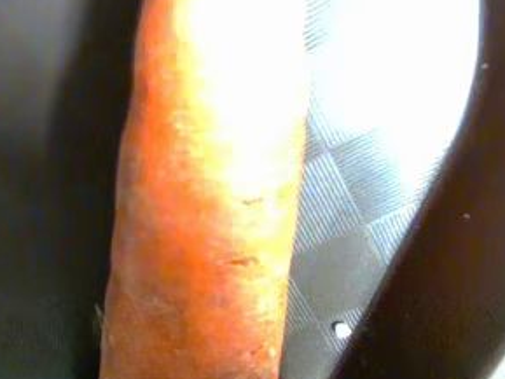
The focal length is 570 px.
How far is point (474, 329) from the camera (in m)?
0.077
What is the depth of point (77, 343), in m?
0.088
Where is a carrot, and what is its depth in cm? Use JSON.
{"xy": [214, 135], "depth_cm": 5.8}
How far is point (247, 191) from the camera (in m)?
0.061
